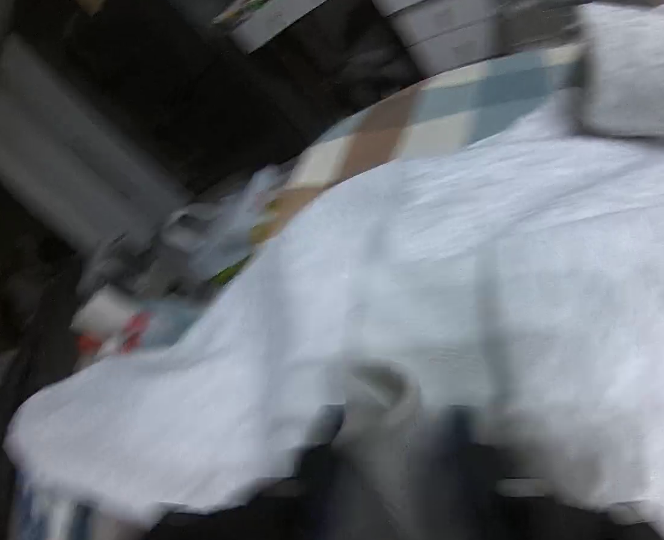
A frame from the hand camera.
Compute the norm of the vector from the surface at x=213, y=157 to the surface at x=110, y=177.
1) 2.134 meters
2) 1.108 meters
2) 1.108 meters
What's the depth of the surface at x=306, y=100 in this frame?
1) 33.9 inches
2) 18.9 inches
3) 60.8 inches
3) 60.8 inches
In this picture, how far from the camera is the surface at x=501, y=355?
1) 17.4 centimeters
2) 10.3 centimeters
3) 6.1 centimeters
2) 10.3 centimeters
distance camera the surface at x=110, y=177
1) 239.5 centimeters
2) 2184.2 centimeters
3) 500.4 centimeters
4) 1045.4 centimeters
1) 239.5 centimeters
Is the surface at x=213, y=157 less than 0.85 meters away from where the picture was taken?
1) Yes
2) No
2) No
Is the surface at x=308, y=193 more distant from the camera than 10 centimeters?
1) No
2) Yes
2) Yes
